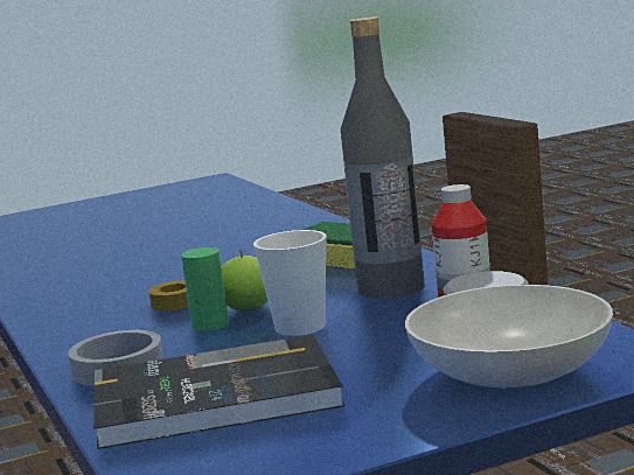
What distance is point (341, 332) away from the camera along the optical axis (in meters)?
1.169

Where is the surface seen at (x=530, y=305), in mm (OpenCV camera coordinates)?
(200, 63, 1079)

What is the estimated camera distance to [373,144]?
1.220 metres

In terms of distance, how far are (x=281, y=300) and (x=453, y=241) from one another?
0.191 m

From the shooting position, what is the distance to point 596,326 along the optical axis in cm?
101.6

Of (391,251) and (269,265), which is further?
(391,251)

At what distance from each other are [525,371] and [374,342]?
0.228 m

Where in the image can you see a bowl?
(509, 329)

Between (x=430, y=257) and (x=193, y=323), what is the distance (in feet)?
1.083

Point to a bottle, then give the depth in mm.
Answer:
[380,176], 1228 mm

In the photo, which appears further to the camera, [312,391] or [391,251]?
[391,251]

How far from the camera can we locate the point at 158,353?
3.674ft

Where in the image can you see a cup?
[294,279]

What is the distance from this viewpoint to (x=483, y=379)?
37.28 inches

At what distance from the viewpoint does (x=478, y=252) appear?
1.203 metres

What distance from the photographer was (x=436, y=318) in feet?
3.497

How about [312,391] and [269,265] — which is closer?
[312,391]

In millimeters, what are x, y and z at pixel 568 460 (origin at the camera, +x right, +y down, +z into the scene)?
(568, 505, 2610)

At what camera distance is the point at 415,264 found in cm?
126.5

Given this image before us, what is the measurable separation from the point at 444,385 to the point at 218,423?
0.199 meters
